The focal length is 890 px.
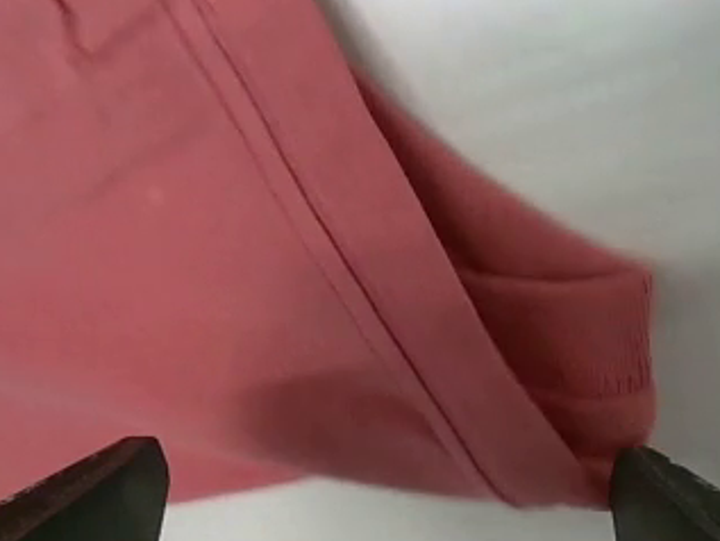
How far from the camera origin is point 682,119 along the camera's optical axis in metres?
0.13

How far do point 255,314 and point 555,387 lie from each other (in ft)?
0.20

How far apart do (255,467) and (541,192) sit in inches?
3.69

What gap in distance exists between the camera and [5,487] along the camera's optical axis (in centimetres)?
22.9

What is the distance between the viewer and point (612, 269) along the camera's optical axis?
0.486 ft

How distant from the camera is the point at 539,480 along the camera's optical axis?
0.17 meters

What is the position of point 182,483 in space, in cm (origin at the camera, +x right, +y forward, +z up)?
(-4.2, 20.9, -5.0)

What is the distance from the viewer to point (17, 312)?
0.644 feet

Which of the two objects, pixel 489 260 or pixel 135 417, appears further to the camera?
pixel 135 417

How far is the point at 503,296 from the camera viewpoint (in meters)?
0.15

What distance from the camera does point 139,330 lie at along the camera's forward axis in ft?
0.61

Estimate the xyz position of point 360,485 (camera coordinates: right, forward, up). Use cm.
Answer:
(0.0, 19.3, -4.7)

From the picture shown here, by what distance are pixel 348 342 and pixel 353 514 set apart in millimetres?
52

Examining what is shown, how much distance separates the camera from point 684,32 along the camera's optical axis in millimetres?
126

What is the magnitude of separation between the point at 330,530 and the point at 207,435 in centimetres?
3.9

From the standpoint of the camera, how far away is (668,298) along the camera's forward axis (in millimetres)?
146

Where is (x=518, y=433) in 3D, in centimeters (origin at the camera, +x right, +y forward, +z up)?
(3.0, 16.2, -3.0)

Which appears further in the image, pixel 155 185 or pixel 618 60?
pixel 155 185

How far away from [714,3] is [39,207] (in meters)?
0.13

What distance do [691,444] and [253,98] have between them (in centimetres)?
9.9
